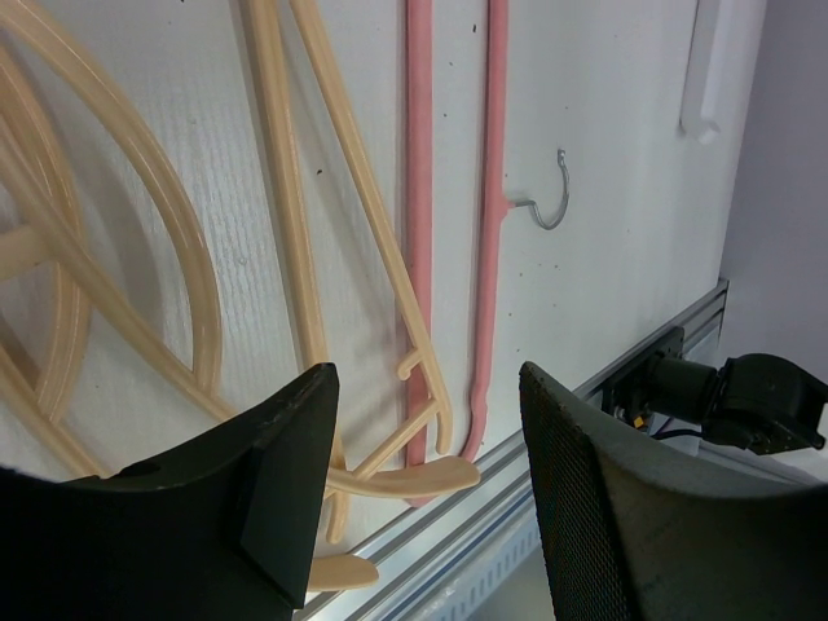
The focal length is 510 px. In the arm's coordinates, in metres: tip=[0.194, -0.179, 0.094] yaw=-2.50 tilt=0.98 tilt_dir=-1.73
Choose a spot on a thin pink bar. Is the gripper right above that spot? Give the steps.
Thin pink bar: pixel (496, 206)
Spot straight below the gripper: (275, 324)
Gap right in the picture ≈ 0.140 m
Gap up in the picture ≈ 0.042 m
Picture right, in the arm's axes = (cos(yaw), sin(yaw)) = (cos(-2.50), sin(-2.50)) = (-0.801, -0.598)
Picture up, in the arm's axes = (-sin(yaw), cos(yaw)) = (0.598, -0.801)
Move = gap right * picture right + gap up * picture up = 0.140 * (-0.801, -0.598) + 0.042 * (0.598, -0.801) = (-0.087, -0.117) m
Target = tip + move = (0.194, -0.179) + (-0.087, -0.117) = (0.107, -0.296) m
Length of the move = sqrt((-0.087)^2 + (-0.117)^2) = 0.146 m
Lined up (within 0.02 m)? 0.146 >= 0.02, so no
